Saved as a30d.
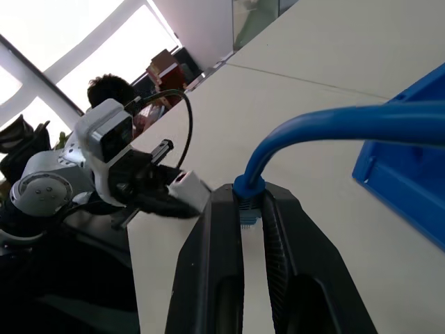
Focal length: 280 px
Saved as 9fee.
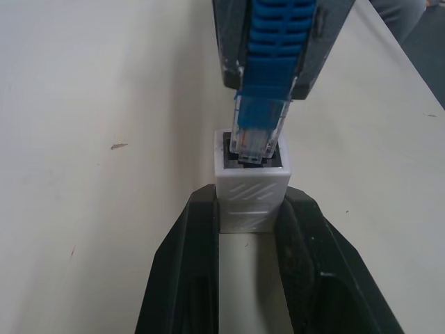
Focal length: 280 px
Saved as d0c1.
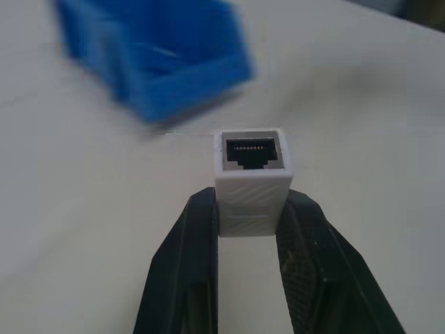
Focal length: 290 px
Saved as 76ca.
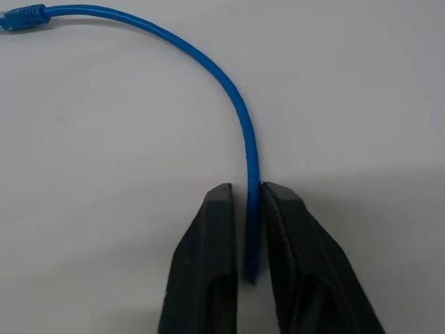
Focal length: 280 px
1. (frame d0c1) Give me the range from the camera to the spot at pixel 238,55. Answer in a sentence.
The z-distance from the camera to the spot at pixel 238,55 is 27.5 centimetres.
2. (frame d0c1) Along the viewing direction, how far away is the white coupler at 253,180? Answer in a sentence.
From where the picture was taken, the white coupler at 253,180 is about 7.7 centimetres away.
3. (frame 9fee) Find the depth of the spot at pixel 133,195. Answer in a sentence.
The estimated depth of the spot at pixel 133,195 from the camera is 10.6 centimetres.
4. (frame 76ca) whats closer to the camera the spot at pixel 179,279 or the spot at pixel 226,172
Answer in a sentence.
Between the spot at pixel 179,279 and the spot at pixel 226,172, the lens is nearest to the spot at pixel 179,279.
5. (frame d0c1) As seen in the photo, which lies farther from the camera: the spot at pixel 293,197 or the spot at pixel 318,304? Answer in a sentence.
For the spot at pixel 293,197 versus the spot at pixel 318,304, the deeper object is the spot at pixel 293,197.
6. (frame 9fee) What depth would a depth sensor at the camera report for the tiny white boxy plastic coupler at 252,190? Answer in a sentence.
Along the camera's viewing axis, the tiny white boxy plastic coupler at 252,190 is 7.8 centimetres out.
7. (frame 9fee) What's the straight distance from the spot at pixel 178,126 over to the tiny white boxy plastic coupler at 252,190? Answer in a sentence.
The spot at pixel 178,126 and the tiny white boxy plastic coupler at 252,190 are 6.4 centimetres apart.
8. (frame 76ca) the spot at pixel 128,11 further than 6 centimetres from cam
yes
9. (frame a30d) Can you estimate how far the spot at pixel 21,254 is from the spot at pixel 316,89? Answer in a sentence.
In the real scene, the spot at pixel 316,89 and the spot at pixel 21,254 are separated by 48.4 centimetres, point to point.
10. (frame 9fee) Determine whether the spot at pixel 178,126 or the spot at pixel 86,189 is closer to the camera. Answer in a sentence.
Out of the spot at pixel 178,126 and the spot at pixel 86,189, closest to the camera is the spot at pixel 86,189.
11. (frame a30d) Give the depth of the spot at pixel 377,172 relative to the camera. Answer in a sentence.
The spot at pixel 377,172 sits 19.2 centimetres from the camera.
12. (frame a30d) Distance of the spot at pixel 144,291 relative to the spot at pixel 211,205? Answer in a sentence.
The spot at pixel 144,291 lies at a distance from the spot at pixel 211,205 of about 31.2 centimetres.
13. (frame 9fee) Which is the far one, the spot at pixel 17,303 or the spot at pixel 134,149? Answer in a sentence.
Ranking the spot at pixel 17,303 and the spot at pixel 134,149 by depth, the farther comes out as the spot at pixel 134,149.
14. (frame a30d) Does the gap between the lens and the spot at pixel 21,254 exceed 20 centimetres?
yes
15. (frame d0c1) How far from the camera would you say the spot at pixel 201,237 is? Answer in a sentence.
The spot at pixel 201,237 lies at roughly 6.9 centimetres from the camera.
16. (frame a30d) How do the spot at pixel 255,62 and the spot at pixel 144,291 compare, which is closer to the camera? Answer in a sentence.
Of the two, the spot at pixel 255,62 and the spot at pixel 144,291, the one nearest the camera is the spot at pixel 144,291.
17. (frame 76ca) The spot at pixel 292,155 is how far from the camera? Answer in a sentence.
The camera is separated from the spot at pixel 292,155 by 9.9 centimetres.
